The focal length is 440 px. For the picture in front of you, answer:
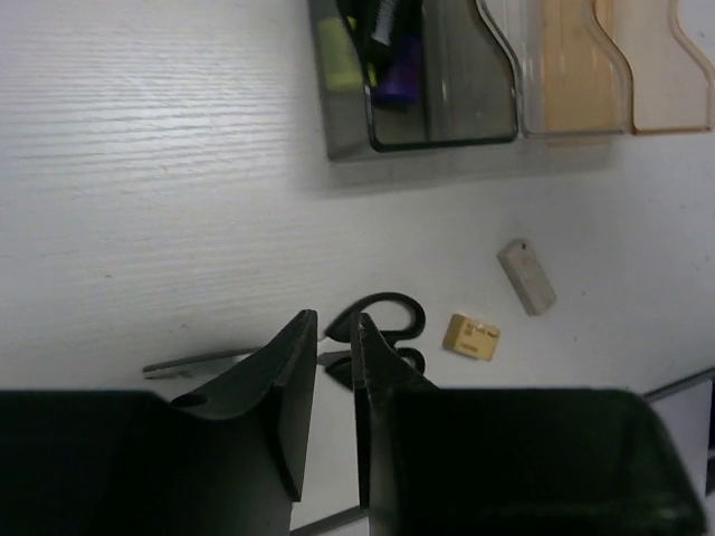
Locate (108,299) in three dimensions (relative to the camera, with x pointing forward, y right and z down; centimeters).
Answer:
(20.6, -11.4, 1.3)

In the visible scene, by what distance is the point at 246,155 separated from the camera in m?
0.225

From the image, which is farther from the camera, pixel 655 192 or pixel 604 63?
pixel 655 192

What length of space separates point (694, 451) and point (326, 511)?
0.369m

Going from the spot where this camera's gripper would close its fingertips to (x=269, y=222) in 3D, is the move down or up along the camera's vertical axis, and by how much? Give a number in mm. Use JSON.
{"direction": "up", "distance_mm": 43}

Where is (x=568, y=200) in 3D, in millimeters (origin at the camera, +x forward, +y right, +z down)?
(315, 158, -52)

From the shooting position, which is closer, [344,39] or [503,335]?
[344,39]

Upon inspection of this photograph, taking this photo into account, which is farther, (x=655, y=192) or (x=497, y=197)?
(x=655, y=192)

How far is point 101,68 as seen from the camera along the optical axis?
0.643ft

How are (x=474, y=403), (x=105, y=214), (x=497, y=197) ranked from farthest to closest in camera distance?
(x=497, y=197) > (x=105, y=214) > (x=474, y=403)

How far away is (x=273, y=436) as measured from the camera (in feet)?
0.233

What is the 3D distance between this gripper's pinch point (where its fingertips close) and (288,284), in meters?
0.095

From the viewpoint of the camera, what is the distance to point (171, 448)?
4.0 cm

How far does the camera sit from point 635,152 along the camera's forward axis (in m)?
0.338

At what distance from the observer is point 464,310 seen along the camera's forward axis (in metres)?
0.288

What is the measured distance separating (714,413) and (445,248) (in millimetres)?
355

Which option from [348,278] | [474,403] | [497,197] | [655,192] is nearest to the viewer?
[474,403]

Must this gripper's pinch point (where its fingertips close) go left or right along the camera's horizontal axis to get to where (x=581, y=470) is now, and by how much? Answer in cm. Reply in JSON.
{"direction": "right", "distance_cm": 2.2}

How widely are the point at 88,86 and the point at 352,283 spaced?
0.526ft

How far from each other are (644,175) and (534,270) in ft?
0.464

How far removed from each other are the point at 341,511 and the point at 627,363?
0.861 ft

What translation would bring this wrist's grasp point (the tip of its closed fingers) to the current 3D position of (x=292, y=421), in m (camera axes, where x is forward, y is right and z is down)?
(-0.059, -0.006, 0.014)

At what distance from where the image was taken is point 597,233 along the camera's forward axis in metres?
0.330

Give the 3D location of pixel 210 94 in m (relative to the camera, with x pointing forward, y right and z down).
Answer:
(0.215, -0.068, -0.088)

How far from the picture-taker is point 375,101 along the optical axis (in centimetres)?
24.7

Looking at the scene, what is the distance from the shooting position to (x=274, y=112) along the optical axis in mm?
228

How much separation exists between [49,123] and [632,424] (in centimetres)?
23.3
